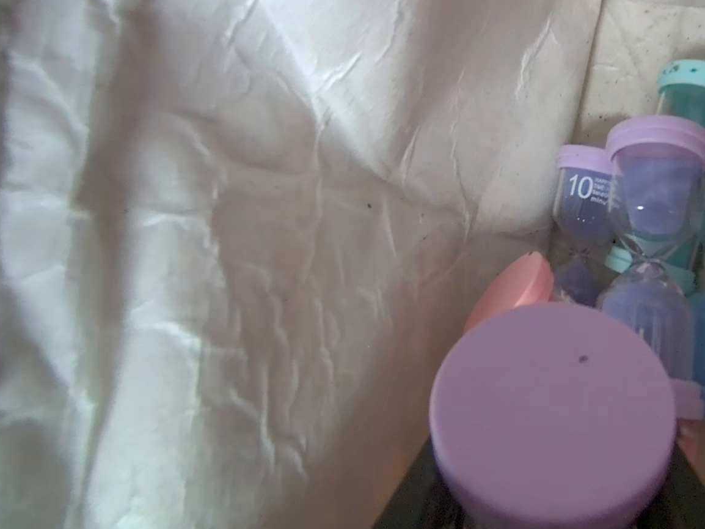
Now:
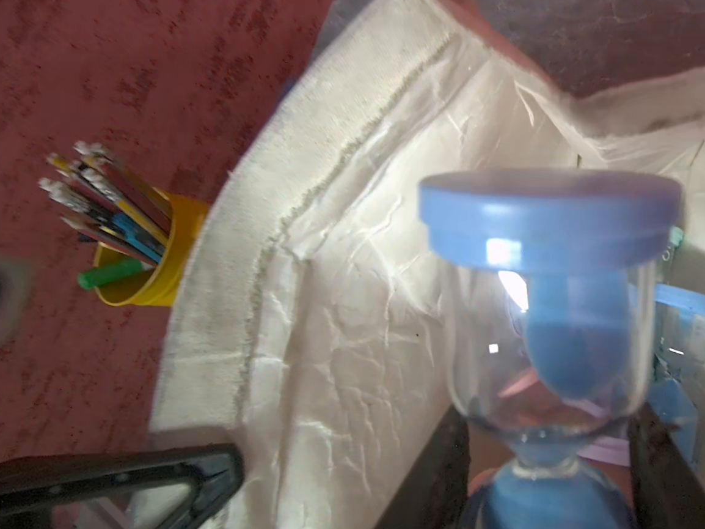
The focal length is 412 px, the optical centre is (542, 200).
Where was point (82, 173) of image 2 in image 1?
out of view
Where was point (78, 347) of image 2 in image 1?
out of view
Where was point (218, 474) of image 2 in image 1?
moved
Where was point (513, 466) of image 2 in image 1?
moved
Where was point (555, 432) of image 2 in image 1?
moved
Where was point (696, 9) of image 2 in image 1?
out of view
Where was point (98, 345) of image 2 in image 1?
out of view
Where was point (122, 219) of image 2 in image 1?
out of view
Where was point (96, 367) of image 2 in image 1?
out of view
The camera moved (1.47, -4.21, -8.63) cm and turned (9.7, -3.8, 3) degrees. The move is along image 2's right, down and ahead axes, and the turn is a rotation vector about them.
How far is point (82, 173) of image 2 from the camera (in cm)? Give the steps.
In image 1: out of view, so can't triangulate
Depth by eye ≈ 27.6 cm
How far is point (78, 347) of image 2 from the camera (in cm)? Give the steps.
In image 1: out of view, so can't triangulate
Depth by eye ≈ 40.8 cm
